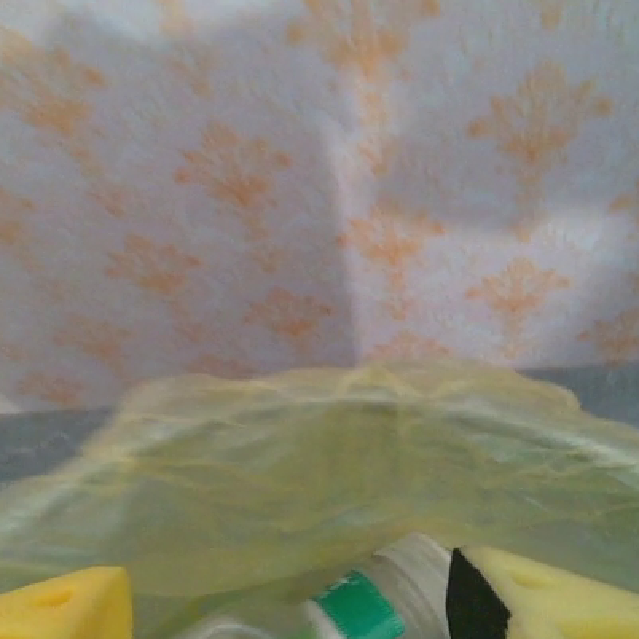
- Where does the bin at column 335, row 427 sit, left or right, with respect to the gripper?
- Right
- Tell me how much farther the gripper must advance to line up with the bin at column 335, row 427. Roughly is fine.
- About 7 cm
